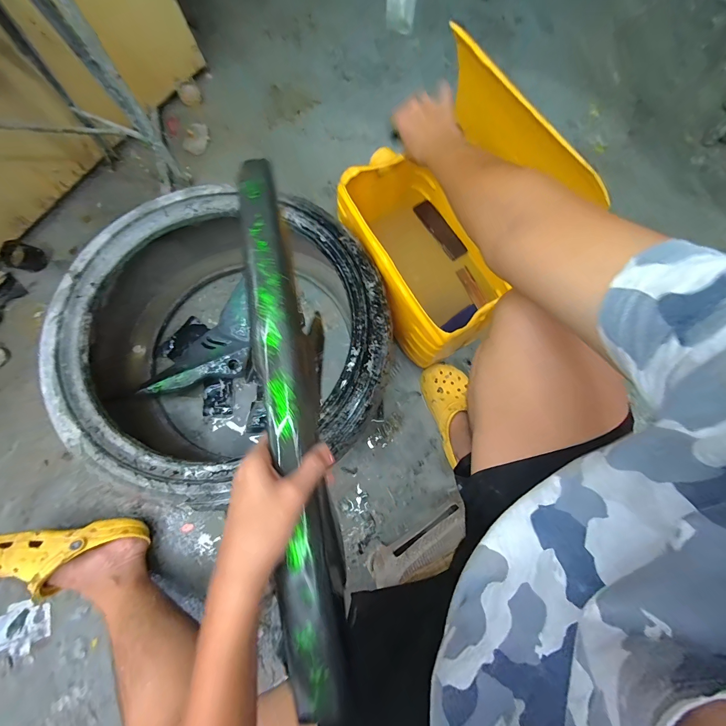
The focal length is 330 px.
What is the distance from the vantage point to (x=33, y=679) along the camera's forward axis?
0.598 m

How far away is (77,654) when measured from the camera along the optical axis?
1.988 ft

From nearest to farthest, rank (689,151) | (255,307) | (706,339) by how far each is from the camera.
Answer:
(706,339), (255,307), (689,151)

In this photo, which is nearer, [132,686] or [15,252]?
[132,686]

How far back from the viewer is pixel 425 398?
75.0 cm

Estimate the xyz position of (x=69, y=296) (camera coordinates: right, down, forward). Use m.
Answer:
(-0.503, -0.114, 0.560)

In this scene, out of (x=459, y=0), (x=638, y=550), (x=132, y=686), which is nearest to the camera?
(x=638, y=550)

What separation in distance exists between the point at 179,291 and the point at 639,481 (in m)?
0.883

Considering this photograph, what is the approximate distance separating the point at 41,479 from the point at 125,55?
1.042 meters

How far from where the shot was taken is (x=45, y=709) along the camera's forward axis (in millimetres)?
580

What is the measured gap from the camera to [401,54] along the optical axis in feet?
3.387

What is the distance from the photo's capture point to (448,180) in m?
0.387

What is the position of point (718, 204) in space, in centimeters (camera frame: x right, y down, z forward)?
(103.2, -46.0, 94.9)

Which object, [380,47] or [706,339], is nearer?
[706,339]

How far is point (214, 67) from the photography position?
995mm

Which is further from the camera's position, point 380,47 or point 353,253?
point 380,47

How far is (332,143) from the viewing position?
0.955 metres

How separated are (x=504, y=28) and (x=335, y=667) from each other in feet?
5.667

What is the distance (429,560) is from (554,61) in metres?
1.520

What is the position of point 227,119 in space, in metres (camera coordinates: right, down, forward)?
(-0.401, -0.724, 0.971)

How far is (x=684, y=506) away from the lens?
7.37 inches

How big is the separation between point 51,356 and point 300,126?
0.867m

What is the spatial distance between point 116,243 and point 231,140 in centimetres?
56.2
